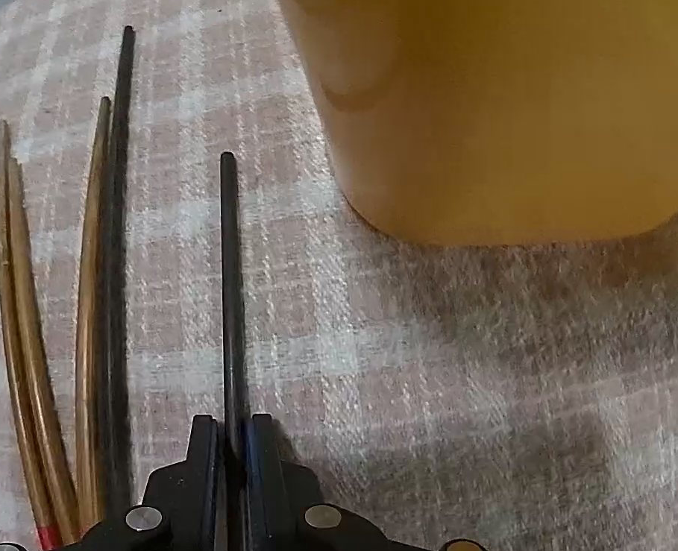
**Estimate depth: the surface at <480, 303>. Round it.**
about 0.12 m

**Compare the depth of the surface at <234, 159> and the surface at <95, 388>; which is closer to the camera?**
the surface at <95, 388>

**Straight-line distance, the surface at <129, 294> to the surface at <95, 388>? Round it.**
about 0.03 m

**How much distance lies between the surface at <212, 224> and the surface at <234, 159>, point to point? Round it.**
about 0.02 m

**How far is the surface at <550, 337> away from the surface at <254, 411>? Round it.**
about 0.09 m

